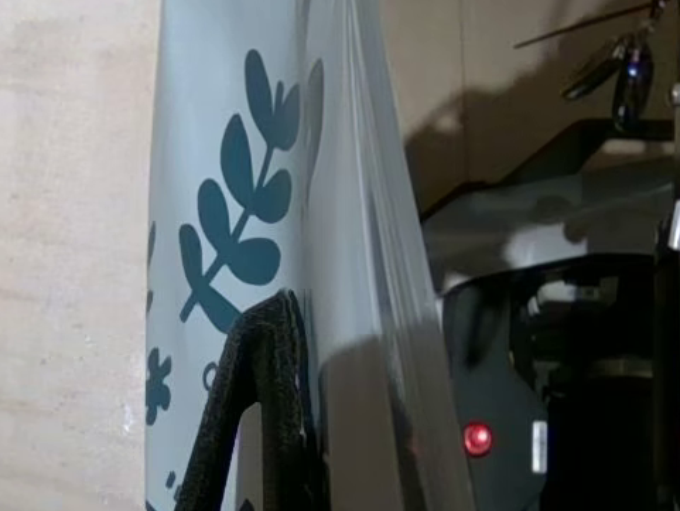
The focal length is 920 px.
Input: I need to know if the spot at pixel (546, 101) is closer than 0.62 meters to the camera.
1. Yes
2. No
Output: 2. No
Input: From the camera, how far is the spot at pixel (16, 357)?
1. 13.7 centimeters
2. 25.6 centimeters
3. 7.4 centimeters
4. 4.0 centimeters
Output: 2. 25.6 centimeters
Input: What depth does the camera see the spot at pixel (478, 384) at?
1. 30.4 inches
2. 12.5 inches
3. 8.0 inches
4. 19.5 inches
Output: 1. 30.4 inches
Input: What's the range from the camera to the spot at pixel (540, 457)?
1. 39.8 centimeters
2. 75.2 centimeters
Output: 2. 75.2 centimeters
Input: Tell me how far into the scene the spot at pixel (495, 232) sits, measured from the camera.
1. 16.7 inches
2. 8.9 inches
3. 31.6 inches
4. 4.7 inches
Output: 3. 31.6 inches
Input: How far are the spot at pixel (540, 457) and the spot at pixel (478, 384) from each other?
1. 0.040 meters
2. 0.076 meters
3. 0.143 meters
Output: 2. 0.076 meters
